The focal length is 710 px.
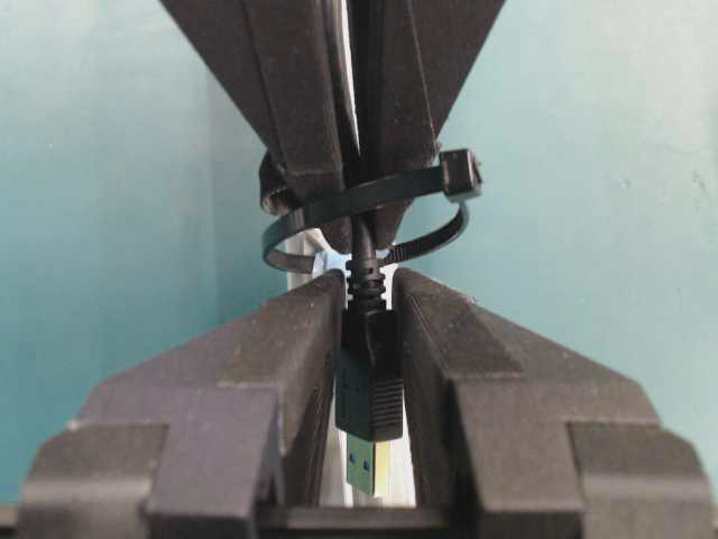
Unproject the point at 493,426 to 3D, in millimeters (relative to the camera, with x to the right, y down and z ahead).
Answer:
(15, 16, 72)

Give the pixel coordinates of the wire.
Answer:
(361, 240)

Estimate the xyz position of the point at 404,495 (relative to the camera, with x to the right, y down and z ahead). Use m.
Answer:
(0.015, 0.061, 0.187)

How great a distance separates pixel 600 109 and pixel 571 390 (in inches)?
7.00

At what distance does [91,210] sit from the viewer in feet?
0.714

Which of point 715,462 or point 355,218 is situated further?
point 715,462

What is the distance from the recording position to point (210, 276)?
0.215 metres

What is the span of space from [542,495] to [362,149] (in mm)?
83

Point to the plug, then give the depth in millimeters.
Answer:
[369,405], 153 millimeters

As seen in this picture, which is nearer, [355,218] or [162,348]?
[355,218]

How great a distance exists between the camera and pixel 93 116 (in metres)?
0.223

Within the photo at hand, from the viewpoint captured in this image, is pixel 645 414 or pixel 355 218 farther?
pixel 355 218

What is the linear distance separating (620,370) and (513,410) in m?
0.157

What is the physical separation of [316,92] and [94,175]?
0.135 m

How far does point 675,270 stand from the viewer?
0.729 ft

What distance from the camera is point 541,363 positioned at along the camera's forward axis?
86 millimetres

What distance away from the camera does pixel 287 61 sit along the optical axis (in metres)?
0.100

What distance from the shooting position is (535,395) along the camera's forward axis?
0.076 meters

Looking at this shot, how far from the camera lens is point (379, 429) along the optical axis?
0.153 metres
